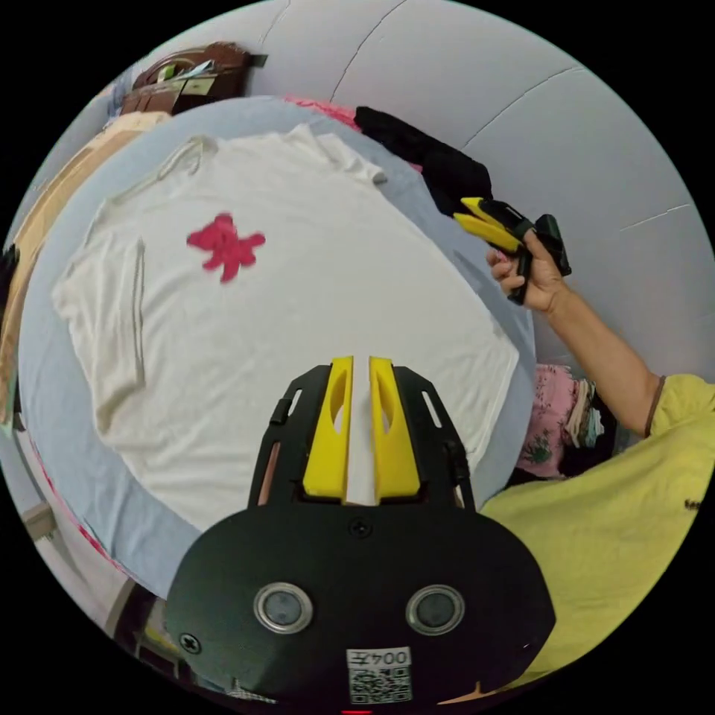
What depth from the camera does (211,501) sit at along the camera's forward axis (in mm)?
173

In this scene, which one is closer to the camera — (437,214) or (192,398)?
(192,398)

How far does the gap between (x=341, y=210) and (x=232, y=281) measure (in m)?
0.219

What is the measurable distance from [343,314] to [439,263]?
25.0 centimetres

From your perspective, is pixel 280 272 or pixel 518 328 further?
pixel 518 328

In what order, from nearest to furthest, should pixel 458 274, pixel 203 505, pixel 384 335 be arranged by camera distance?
pixel 203 505
pixel 384 335
pixel 458 274

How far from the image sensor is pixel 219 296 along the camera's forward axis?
21.1 centimetres

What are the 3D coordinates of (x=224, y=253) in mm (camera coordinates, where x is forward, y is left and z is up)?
(218, 182, 147)

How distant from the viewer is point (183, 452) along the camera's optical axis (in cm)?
17.0

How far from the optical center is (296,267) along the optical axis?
25.5 cm

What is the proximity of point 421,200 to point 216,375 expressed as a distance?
551 millimetres

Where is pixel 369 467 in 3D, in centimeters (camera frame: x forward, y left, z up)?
(25.7, -0.9, -13.6)

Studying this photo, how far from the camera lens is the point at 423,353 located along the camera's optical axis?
0.320 m

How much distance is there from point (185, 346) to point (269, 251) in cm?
16.3

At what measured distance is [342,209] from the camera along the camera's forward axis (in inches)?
11.78

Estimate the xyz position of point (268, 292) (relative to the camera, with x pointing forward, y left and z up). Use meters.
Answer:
(0.236, 0.117, 0.090)

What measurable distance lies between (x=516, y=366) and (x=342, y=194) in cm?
53.5

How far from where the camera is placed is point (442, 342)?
342 millimetres

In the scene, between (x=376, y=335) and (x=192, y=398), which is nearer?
(x=192, y=398)

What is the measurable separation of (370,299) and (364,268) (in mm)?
52

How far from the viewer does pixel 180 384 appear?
181 mm

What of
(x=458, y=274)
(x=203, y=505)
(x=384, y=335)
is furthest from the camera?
(x=458, y=274)

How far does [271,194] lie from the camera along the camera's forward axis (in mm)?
251
